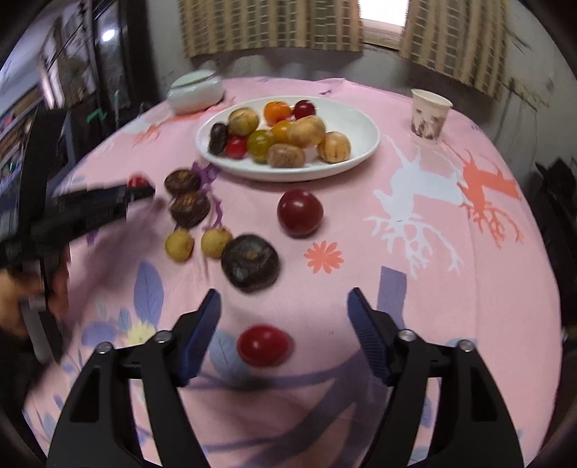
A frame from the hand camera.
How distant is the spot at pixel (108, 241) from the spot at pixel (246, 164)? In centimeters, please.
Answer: 19.9 cm.
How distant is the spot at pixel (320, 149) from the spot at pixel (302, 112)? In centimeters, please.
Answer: 11.0 cm.
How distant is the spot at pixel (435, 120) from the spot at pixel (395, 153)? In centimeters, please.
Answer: 10.4 cm.
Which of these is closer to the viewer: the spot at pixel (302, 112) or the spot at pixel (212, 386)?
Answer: The spot at pixel (212, 386).
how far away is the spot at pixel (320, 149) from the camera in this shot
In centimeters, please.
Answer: 24.4 cm.
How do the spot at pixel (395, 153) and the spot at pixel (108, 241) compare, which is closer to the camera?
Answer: The spot at pixel (108, 241).
